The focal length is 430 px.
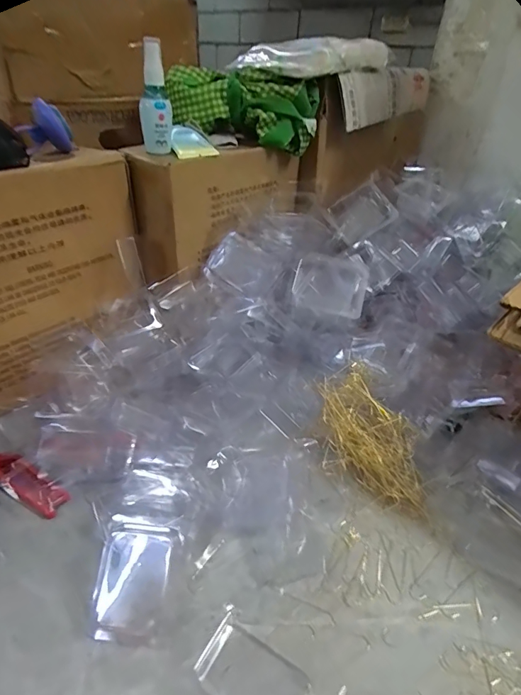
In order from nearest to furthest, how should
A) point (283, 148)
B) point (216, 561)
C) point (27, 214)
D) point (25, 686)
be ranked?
point (25, 686), point (216, 561), point (27, 214), point (283, 148)

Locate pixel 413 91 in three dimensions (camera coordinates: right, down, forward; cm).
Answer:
(27.6, -46.0, 77.8)

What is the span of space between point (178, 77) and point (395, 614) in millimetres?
720

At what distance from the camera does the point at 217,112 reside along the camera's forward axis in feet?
2.084

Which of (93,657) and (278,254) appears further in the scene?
(278,254)

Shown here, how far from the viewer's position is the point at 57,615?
343 millimetres

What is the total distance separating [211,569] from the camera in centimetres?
37.6

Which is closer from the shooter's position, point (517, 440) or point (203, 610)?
point (203, 610)

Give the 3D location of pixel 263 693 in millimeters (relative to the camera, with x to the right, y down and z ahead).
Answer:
(2, 251, 305)

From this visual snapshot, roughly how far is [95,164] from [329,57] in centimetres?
34.4

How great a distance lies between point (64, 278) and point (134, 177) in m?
0.162

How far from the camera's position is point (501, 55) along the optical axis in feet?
2.559

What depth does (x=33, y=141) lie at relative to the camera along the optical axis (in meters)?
0.503

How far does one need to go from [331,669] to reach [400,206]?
1.948 ft

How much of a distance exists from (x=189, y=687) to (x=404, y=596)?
0.625 ft

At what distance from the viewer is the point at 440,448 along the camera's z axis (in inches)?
19.94

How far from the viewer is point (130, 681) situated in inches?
12.13

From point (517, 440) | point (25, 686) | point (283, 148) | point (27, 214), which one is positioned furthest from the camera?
point (283, 148)

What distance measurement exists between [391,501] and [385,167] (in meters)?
0.622

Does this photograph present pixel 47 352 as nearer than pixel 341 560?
No

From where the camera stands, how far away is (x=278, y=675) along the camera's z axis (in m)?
0.315

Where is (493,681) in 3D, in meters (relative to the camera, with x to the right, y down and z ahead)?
(0.175, 0.252, 0.319)

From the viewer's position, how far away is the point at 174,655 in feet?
1.054
